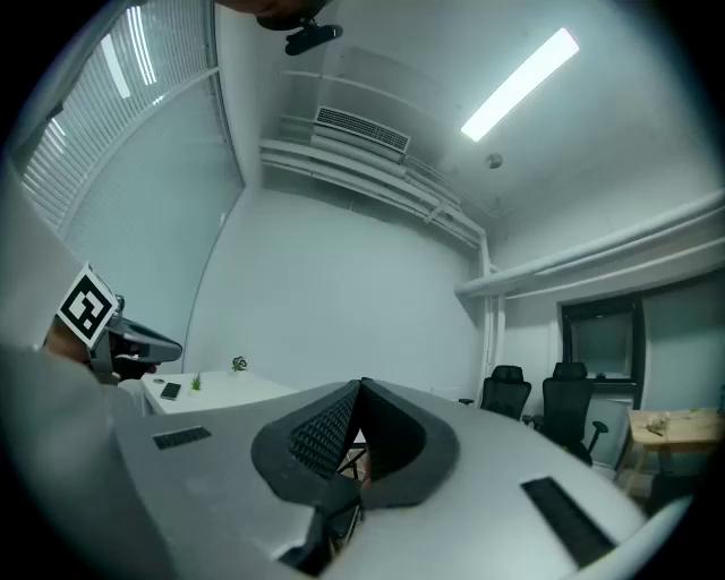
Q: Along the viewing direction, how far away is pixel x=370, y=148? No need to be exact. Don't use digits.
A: one hundred thirty-four centimetres
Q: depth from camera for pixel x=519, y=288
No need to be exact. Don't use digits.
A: one hundred fifty-six centimetres
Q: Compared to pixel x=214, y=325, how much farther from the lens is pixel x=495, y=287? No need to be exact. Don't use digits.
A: forty-three centimetres
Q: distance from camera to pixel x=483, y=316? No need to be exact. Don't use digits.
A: two hundred twenty-one centimetres
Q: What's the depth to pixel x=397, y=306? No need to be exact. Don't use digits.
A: one hundred eighty-nine centimetres
